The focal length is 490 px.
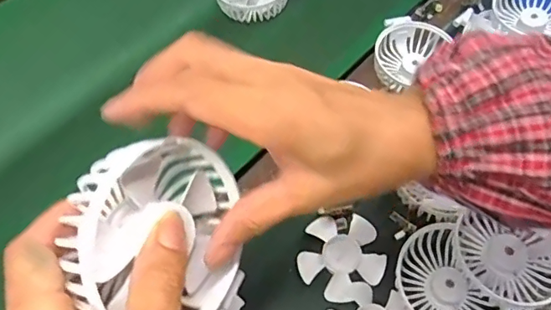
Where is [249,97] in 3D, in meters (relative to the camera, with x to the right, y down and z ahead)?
(-0.010, -0.025, 0.213)

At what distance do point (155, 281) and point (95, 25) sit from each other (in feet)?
1.83

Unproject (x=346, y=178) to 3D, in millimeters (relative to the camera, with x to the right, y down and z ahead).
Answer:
(33, 11, 224)

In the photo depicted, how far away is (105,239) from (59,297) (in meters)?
0.04

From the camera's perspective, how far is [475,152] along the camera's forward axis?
221mm

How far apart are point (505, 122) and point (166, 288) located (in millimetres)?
164

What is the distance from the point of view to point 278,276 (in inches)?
16.50

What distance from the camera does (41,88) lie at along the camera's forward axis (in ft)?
2.30

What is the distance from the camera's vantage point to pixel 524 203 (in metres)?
0.23

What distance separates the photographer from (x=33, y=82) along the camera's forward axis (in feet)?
2.28

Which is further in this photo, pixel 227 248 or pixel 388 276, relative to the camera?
pixel 388 276

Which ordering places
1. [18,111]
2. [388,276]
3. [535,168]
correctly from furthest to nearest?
[18,111] → [388,276] → [535,168]

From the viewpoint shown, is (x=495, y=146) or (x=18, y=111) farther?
(x=18, y=111)

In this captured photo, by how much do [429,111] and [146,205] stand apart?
13.9 centimetres

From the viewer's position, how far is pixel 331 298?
405mm

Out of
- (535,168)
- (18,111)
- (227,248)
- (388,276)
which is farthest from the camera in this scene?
(18,111)

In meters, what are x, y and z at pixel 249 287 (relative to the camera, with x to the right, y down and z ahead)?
(-0.018, 0.106, 0.416)

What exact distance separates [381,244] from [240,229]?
0.21 m

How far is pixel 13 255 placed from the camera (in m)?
0.21

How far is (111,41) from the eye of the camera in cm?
70.4

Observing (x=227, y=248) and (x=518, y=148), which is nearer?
(x=518, y=148)

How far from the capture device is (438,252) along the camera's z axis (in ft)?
1.33

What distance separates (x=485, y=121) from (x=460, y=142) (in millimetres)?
15
